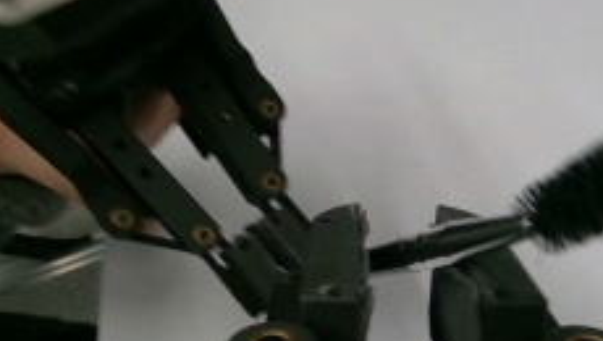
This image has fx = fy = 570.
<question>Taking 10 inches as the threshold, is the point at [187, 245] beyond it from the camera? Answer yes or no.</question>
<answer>no</answer>
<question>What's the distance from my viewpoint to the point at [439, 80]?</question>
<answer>roughly 12.9 inches</answer>
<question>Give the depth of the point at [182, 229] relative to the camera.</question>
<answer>roughly 6.5 inches</answer>
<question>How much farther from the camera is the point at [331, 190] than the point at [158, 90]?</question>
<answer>roughly 4.1 inches</answer>
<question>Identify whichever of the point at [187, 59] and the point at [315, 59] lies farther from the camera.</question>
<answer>the point at [315, 59]</answer>
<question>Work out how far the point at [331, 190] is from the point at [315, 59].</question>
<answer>roughly 5.0 inches</answer>
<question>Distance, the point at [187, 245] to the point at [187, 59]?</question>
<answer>roughly 2.3 inches</answer>
